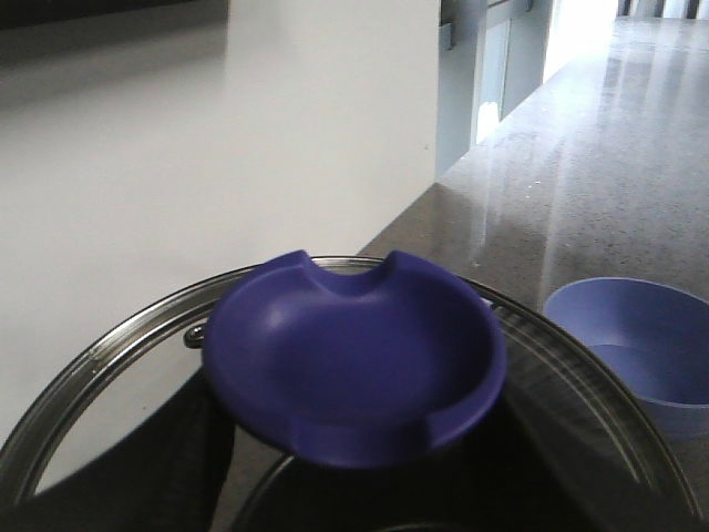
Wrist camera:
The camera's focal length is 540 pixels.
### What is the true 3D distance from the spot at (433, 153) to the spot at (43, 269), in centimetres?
Approx. 58.0 cm

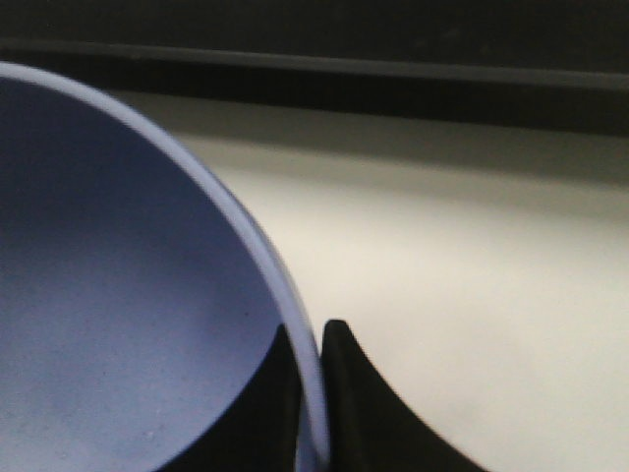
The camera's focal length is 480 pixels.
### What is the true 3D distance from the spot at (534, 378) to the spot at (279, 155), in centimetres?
Approx. 23.3 cm

